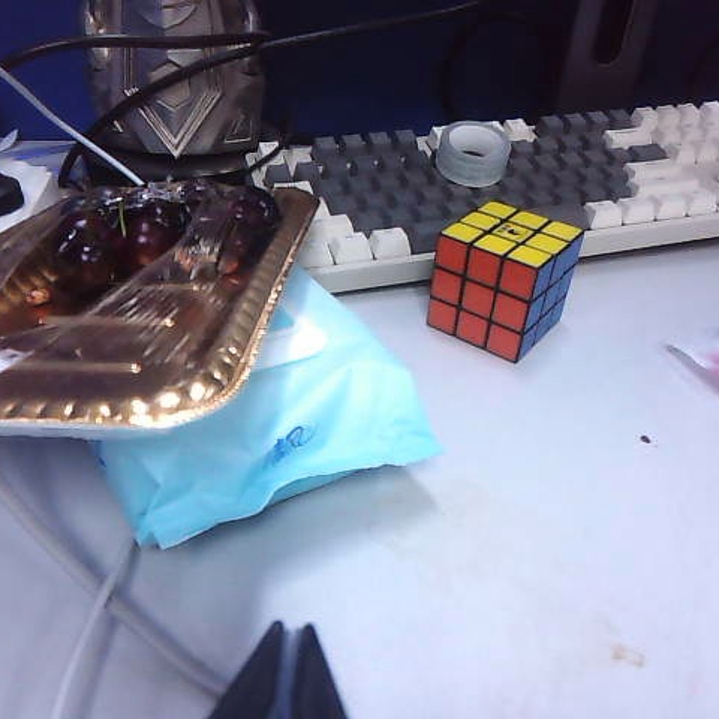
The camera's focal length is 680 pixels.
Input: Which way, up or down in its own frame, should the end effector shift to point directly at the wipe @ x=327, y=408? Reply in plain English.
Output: It's down.
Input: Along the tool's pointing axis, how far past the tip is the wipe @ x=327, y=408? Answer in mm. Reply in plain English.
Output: It's 144 mm.
